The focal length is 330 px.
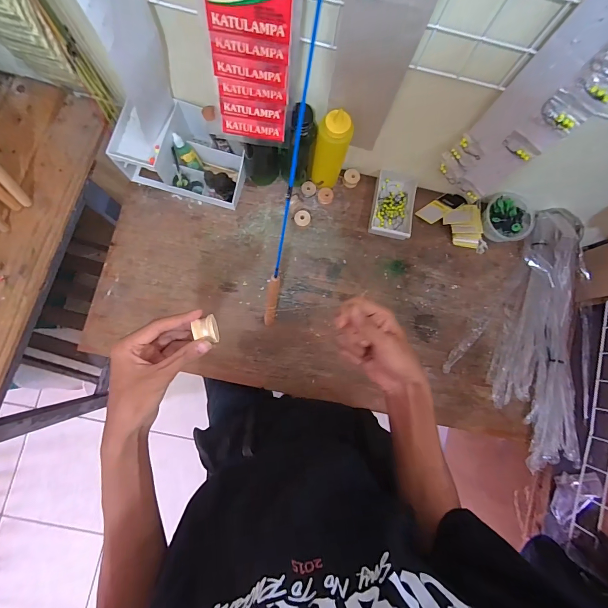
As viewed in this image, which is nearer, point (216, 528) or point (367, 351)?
point (216, 528)

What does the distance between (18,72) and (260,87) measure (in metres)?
0.536

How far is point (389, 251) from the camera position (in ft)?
2.390

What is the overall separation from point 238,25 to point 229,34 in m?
0.019

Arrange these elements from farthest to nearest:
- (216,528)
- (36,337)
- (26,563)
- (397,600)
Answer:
(26,563)
(36,337)
(216,528)
(397,600)

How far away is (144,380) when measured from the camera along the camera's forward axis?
336mm

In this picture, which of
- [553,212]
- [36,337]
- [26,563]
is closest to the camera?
[553,212]

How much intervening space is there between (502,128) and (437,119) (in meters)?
0.116

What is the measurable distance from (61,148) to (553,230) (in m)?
0.967

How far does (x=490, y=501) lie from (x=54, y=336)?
4.511 ft

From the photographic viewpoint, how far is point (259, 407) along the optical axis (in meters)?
0.542

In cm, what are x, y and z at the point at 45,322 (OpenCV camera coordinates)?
(-83.0, 5.8, 106.1)

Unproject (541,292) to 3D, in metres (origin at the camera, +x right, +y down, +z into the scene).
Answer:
(0.489, -0.024, 0.681)

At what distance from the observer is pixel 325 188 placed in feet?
2.274

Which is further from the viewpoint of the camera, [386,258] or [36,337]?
[36,337]

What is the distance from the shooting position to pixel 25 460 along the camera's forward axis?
1256mm

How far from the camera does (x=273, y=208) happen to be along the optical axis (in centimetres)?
70.0

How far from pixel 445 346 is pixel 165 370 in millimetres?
556

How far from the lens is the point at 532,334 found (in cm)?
67.8

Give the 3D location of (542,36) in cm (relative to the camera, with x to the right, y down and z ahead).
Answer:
(27.1, -30.4, 37.5)

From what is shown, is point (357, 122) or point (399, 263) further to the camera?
point (399, 263)

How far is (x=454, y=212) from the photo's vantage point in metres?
0.693

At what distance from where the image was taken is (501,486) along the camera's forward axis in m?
0.883
